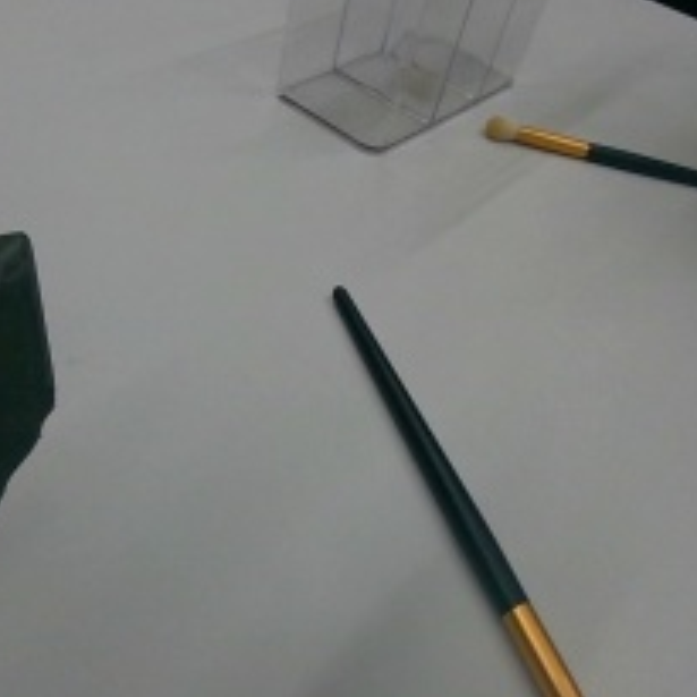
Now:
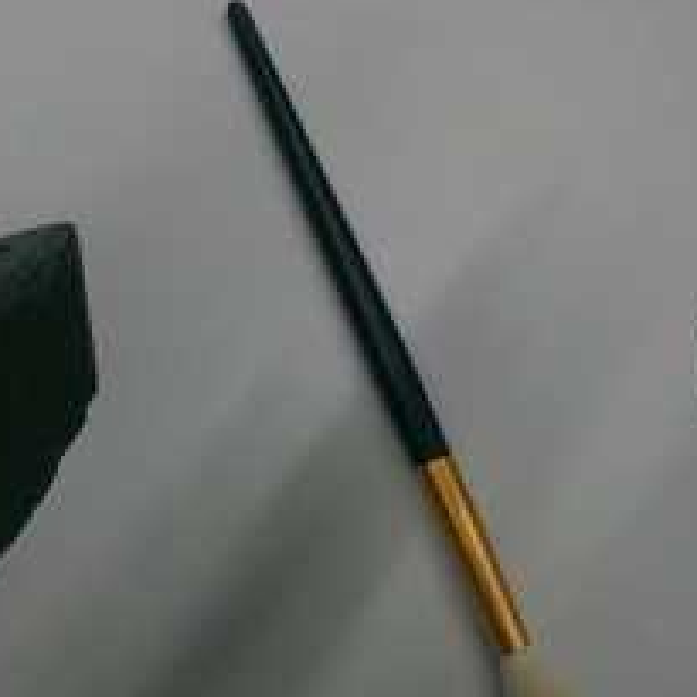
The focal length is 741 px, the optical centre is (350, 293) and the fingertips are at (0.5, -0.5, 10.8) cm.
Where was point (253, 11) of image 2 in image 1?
[351, 293]
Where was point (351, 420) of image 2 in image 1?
[433, 569]
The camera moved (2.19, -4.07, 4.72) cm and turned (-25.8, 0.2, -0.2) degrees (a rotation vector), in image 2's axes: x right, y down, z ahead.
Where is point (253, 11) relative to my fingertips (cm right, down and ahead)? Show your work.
In image 1: (351, 293)
Lens distortion: small
Without the rotation = (351, 293) rotated by (25.8, -0.2, 0.2) degrees = (349, -65)
Shift in x = 349 − 253 = 96 px
Pixels from centre = 349 − 350 = -1 px
Depth = (focal length × move right − pixels from centre × move ahead) ÷ shift = (741 × 2.19 − (-1) × 4.72) ÷ 96 = (1622.79 − (-4.72)) ÷ 96 = 1627.51 ÷ 96 = 17.0 cm
Right of the camera = (x − centre x) × depth ÷ focal length = (253 − 350) × 17.0 ÷ 741 = -2.2 cm
Down from the camera = (y − centre y) × depth ÷ focal length = (11 − 293) × 17.0 ÷ 741 = -6.5 cm
From the fingertips = (right, down, depth) − fingertips = (-2.2, -6.5, 17.0) − (0.5, -0.5, 10.8) = (-2.7, -6.0, 6.2) cm
Between the fingers? no
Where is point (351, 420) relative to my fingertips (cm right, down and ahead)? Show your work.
In image 1: (433, 569)
Lens distortion: small
Without the rotation = (433, 569) rotated by (25.8, -0.2, 0.2) degrees = (425, 224)
Shift in y = 224 − 420 = -196 px
Pixels from centre = 224 − 293 = -69 px
Depth = (focal length × move down − pixels from centre × move ahead) ÷ shift = (741 × (-4.07) − (-69) × 4.72) ÷ (-196) = (-3015.87 − (-325.68)) ÷ (-196) = -2690.19 ÷ (-196) = 13.7 cm
Right of the camera = (x − centre x) × depth ÷ focal length = (351 − 350) × 13.7 ÷ 741 = 0.0 cm
Down from the camera = (y − centre y) × depth ÷ focal length = (420 − 293) × 13.7 ÷ 741 = 2.3 cm
From the fingertips = (right, down, depth) − fingertips = (0.0, 2.3, 13.7) − (0.5, -0.5, 10.8) = (-0.5, 2.8, 2.9) cm
Between the fingers? no
